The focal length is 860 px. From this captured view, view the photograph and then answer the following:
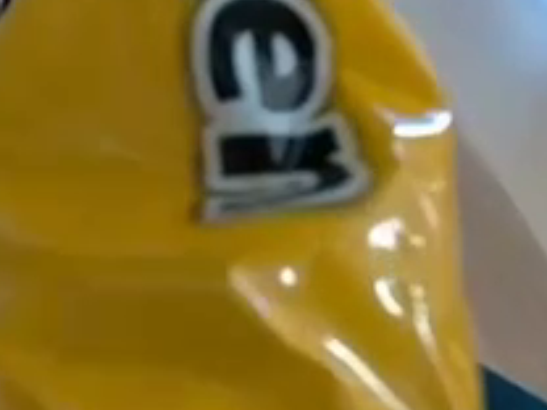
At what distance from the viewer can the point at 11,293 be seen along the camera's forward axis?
61 mm

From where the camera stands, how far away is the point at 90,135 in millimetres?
64

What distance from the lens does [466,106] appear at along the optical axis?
317mm

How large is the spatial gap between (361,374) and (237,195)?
0.047 feet

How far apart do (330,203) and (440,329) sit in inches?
0.47

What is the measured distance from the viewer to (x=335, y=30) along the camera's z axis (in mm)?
66

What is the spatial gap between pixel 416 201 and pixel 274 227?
11mm

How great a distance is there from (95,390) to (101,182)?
1.5 centimetres

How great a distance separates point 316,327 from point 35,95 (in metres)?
0.027

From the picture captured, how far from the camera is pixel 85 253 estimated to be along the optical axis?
0.060 meters

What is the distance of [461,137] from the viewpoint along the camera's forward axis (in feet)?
0.997

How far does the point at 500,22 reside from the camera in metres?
0.360

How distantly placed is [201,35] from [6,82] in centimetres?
1.6

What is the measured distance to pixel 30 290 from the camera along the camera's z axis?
61mm

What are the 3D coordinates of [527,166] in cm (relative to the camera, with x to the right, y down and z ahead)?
(7.9, -1.3, 30.3)

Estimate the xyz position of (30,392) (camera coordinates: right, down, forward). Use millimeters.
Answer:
(-17, 13, 59)

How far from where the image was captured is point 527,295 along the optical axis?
0.865 feet

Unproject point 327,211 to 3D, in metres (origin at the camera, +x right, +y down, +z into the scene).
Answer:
(0.003, 0.000, 0.063)
